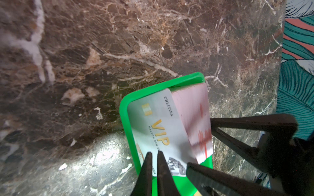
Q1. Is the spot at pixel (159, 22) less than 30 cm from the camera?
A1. Yes

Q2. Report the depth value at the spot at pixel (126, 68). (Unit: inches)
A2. 4.6 in

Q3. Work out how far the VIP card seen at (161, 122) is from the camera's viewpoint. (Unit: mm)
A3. 95 mm

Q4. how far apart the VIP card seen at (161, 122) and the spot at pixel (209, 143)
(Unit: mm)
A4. 71 mm

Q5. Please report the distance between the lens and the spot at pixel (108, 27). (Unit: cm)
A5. 10.4 cm

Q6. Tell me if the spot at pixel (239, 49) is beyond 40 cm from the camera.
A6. No

